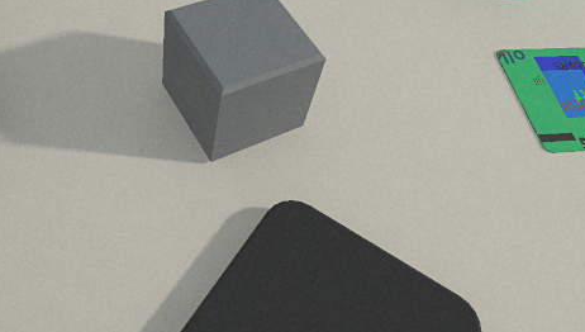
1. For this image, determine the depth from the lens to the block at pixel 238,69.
18.8cm
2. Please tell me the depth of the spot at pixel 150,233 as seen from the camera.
19.5cm
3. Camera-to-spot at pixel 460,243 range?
21.6cm
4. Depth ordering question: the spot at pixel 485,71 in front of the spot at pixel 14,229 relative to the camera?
no
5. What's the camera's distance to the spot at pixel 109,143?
21.0cm
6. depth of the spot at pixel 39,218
19.0cm
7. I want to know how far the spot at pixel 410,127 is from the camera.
24.1cm
